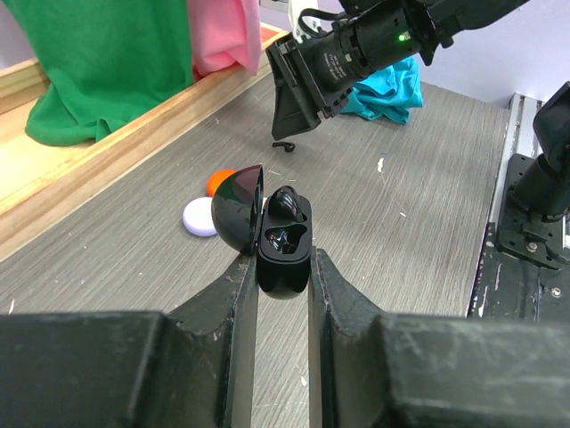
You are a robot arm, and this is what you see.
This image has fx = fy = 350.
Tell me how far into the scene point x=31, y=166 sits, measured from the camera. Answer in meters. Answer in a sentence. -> Along the camera's viewing axis, point x=31, y=166 is 0.423 m out.
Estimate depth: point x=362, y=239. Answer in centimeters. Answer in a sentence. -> The depth of point x=362, y=239 is 39.9 cm.
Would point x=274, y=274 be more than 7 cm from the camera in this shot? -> Yes.
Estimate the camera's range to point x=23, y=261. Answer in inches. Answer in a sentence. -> In this image, the depth of point x=23, y=261 is roughly 13.6 in.
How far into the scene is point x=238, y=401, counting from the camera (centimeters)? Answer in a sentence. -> Seen from the camera, point x=238, y=401 lies at a depth of 9.2 cm.
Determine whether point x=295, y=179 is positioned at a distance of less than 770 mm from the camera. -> Yes.
